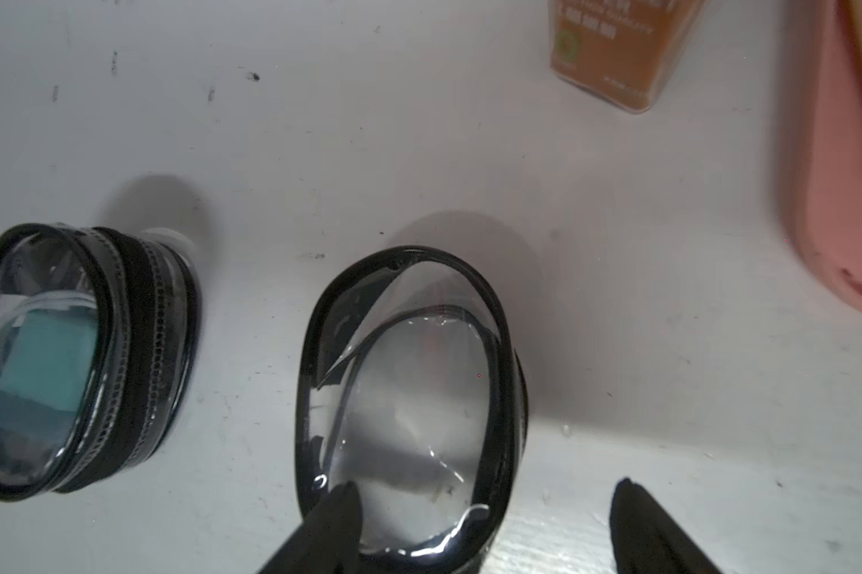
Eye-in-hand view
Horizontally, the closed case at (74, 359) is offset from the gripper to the left.
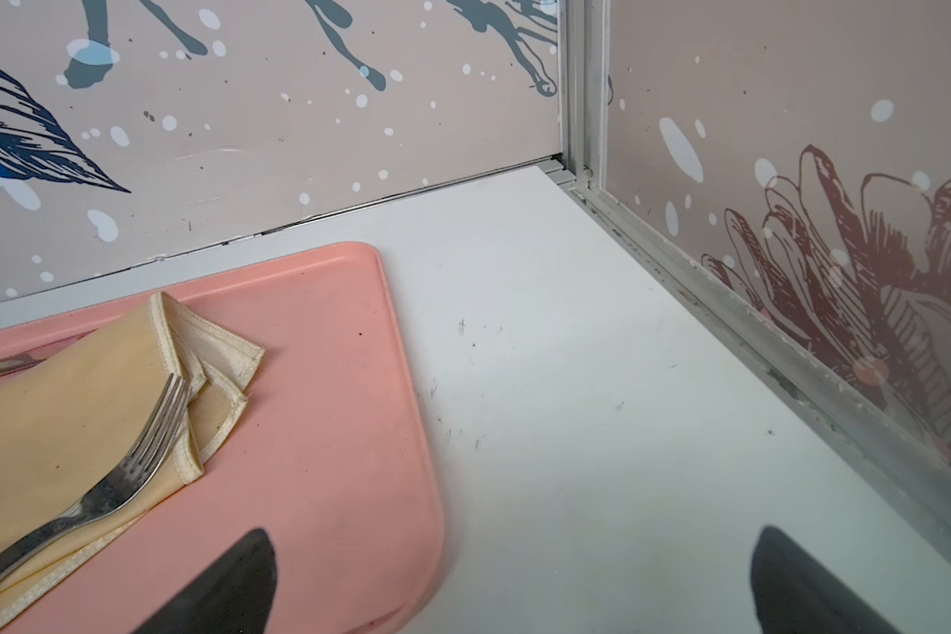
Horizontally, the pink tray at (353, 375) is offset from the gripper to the left.
